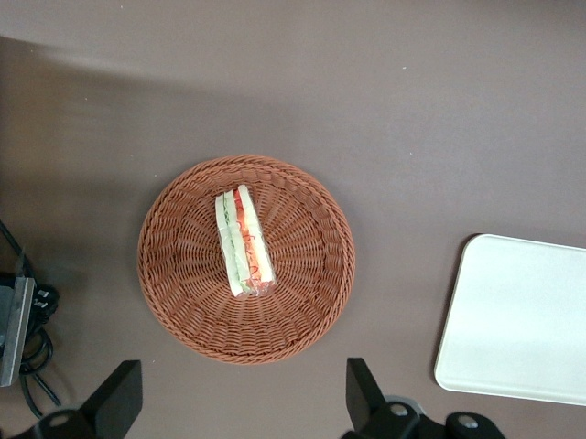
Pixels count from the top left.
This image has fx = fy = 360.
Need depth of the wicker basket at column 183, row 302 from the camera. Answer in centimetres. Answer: 51.5
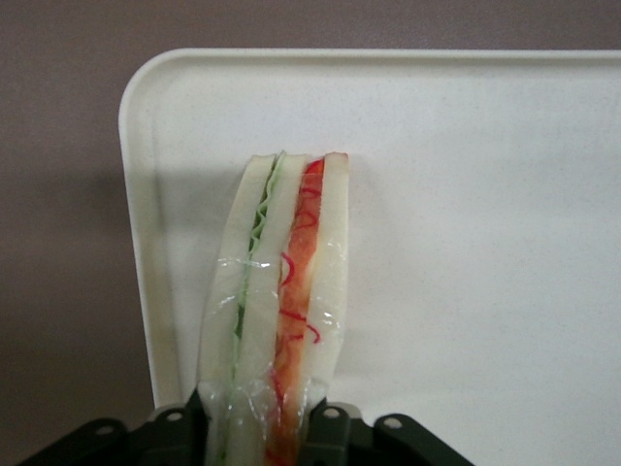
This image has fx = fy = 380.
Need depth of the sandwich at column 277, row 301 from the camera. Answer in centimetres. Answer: 13.1
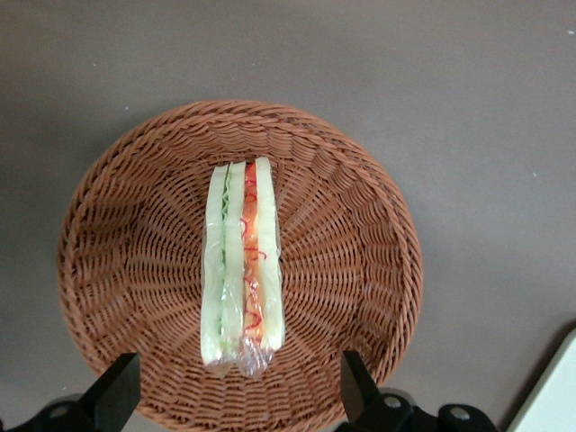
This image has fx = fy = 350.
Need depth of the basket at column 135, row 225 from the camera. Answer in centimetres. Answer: 30.7
